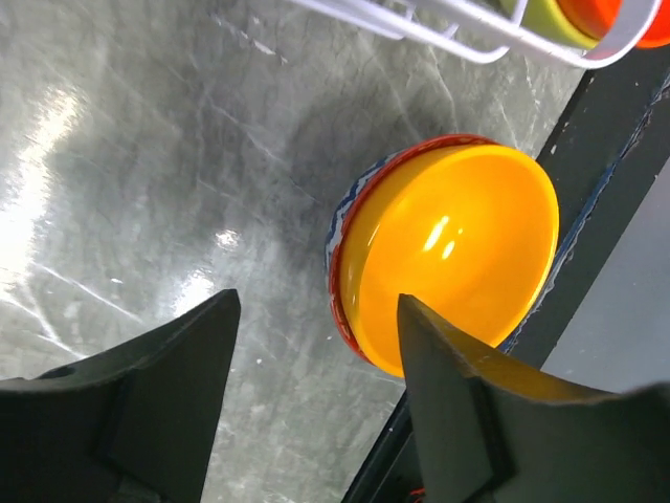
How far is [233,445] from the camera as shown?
0.252 m

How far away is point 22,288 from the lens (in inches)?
6.95

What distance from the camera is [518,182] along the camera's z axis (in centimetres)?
18.3

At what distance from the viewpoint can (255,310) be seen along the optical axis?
0.226 metres

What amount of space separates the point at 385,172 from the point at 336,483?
0.813ft

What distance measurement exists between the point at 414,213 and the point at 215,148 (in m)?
0.102

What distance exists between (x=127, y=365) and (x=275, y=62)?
0.502 ft

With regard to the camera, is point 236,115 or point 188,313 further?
point 236,115

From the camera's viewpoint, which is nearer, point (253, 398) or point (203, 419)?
point (203, 419)

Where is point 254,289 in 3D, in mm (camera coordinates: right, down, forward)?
(-42, 19, 221)

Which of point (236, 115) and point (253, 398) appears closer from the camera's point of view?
point (236, 115)

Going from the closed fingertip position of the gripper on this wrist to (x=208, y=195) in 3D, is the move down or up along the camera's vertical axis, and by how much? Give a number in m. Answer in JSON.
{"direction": "up", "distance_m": 0.046}

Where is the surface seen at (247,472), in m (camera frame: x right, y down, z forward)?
(-0.056, 0.141, 0.264)

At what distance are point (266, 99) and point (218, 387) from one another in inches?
5.12

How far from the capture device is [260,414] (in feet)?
0.827

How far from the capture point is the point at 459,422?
79 millimetres

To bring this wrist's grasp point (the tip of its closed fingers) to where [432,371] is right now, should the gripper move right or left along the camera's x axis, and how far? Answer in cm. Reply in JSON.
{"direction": "right", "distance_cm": 3.0}

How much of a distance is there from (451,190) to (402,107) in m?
0.054

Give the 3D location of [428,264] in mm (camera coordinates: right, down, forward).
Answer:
(52, 6, 223)

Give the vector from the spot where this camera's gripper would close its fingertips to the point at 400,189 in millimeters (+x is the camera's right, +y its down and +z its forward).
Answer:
(31, -42, 4)

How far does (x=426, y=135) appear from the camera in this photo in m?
0.230

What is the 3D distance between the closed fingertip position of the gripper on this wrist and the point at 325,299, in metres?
0.093

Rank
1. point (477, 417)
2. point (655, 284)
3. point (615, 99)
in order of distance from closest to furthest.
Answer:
point (477, 417)
point (615, 99)
point (655, 284)

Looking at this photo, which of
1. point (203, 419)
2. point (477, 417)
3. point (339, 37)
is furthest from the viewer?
point (339, 37)

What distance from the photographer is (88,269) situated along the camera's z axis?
185 mm

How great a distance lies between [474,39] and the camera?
0.221 m

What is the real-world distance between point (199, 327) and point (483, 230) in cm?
16.0
